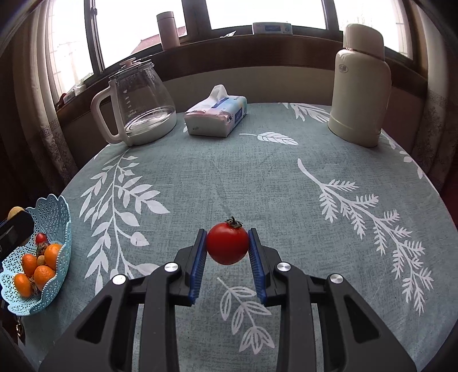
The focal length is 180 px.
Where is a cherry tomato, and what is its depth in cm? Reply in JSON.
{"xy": [227, 243], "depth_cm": 10.7}
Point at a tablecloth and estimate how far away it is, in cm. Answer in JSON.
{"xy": [229, 177], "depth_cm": 23.5}
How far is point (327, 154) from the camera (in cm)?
24.5
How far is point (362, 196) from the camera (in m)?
0.180
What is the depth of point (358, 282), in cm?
11.1
